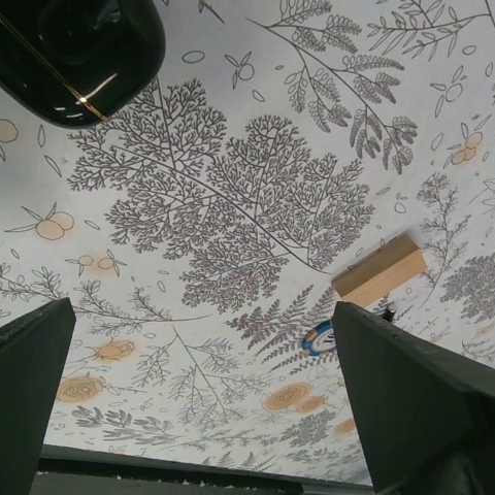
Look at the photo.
Input: Is the fingertip distance to the blue poker chip shorter than 74 millimeters? (Y/N)
Output: N
Input: Compared with the jaws, is the tan wooden block on the left or the right? Reply in plain English.
Output: Confirmed: right.
Input: how far in front of the tool tip is the tan wooden block, along the approach
Reply in plain English.
Output: Approx. 70 millimeters.
